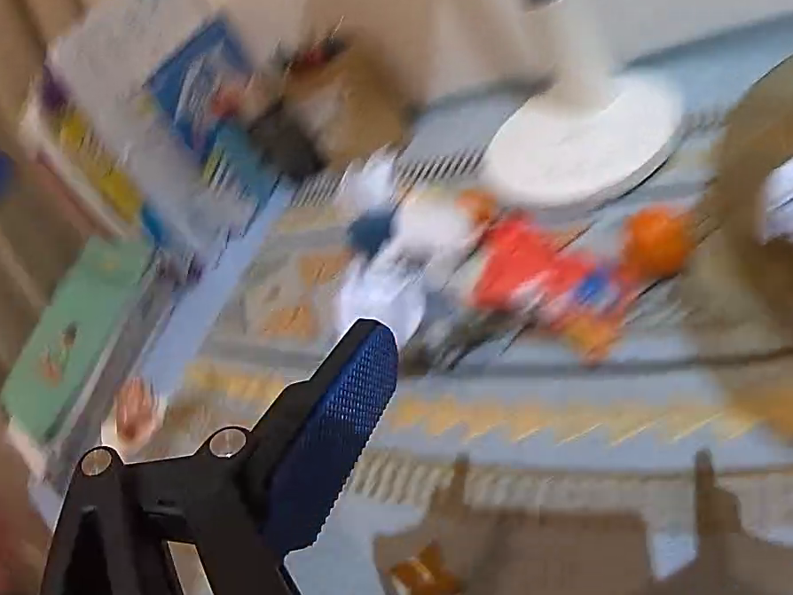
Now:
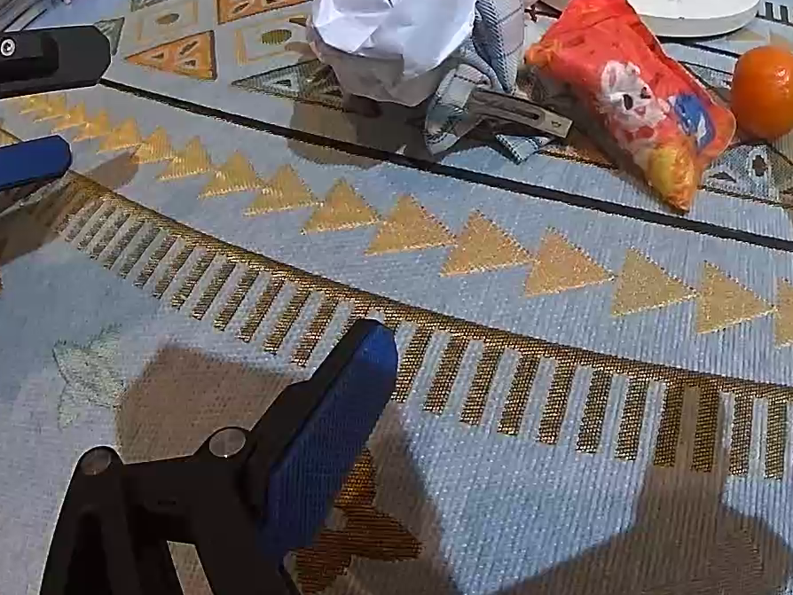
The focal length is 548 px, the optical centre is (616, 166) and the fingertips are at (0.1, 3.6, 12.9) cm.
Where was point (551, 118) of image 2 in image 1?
[501, 330]
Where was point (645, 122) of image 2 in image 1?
[553, 317]
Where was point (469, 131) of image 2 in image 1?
[465, 344]
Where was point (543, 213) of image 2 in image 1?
[513, 387]
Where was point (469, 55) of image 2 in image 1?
[434, 315]
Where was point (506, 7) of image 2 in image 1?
[446, 274]
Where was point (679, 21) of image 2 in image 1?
[612, 184]
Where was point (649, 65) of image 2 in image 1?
[552, 270]
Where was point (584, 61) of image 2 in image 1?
[503, 292]
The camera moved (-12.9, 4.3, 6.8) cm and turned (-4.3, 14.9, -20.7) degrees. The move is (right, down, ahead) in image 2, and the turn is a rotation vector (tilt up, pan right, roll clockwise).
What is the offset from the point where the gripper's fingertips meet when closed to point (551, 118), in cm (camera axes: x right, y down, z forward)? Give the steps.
Match in image 1: (501, 330)
Lens distortion: small
With the camera's turn undone = (501, 330) rotated by (4.3, -14.9, 20.7) degrees = (296, 219)
Disparity in x = 296 - 551 = -255 px
Pixels from centre = 296 - 616 = -320 px
Depth = (focal length * move right - pixels from centre * move ahead) / disparity = (548 * (-12.9) - (-320) * 6.8) / (-255) = (-7069.2 - (-2176)) / (-255) = -4893.2 / (-255) = 19.2 cm
Right of the camera = (x - centre x) * depth / focal length = (551 - 616) * 19.2 / 548 = -2.3 cm
Down from the camera = (y - centre y) * depth / focal length = (118 - 166) * 19.2 / 548 = -1.7 cm
From the fingertips = (right, down, depth) - fingertips = (-2.3, -1.7, 19.2) - (0.1, 3.6, 12.9) = (-2.4, -5.3, 6.3) cm
If I closed now, would that point be between the fingertips? no
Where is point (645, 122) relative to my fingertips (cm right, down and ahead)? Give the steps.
Match in image 1: (553, 317)
Lens distortion: small
With the camera's turn undone = (553, 317) rotated by (4.3, -14.9, 20.7) degrees = (359, 224)
Disparity in x = 359 - 645 = -286 px
Pixels from centre = 359 - 616 = -257 px
Depth = (focal length * move right - pixels from centre * move ahead) / disparity = (548 * (-12.9) - (-257) * 6.8) / (-286) = (-7069.2 - (-1747.6)) / (-286) = -5321.6 / (-286) = 18.6 cm
Right of the camera = (x - centre x) * depth / focal length = (645 - 616) * 18.6 / 548 = 1.0 cm
Down from the camera = (y - centre y) * depth / focal length = (122 - 166) * 18.6 / 548 = -1.5 cm
From the fingertips = (right, down, depth) - fingertips = (1.0, -1.5, 18.6) - (0.1, 3.6, 12.9) = (0.9, -5.1, 5.7) cm
If I closed now, would that point be between the fingertips? no
